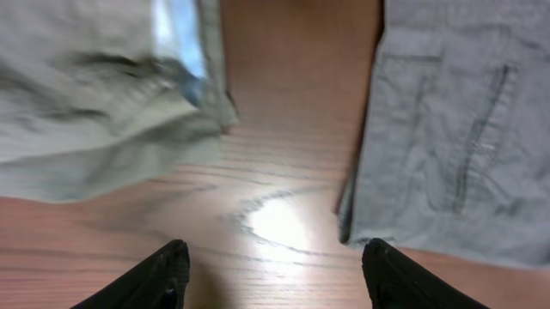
Should the TCP slide left or right to align with the grey cloth at <448, 192>?
Answer: right
What's the camera's distance to the grey cloth at <448, 192> in centimetres? Digits only.
Answer: 26.0
